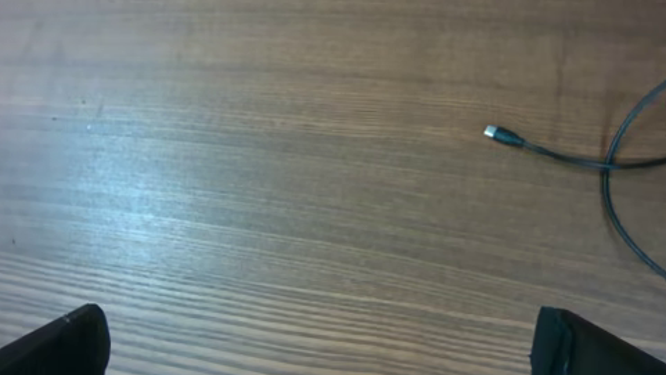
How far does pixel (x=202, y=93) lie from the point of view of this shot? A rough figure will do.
about 38cm

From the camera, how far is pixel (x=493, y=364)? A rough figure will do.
about 29cm

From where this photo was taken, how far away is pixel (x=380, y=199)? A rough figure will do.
about 33cm

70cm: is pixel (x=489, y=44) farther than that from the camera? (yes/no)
no

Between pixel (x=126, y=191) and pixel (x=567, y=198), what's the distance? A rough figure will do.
about 33cm

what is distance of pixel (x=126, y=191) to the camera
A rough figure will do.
about 36cm

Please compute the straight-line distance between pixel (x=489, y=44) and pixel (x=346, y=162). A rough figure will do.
about 15cm

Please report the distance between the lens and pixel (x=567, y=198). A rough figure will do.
about 31cm

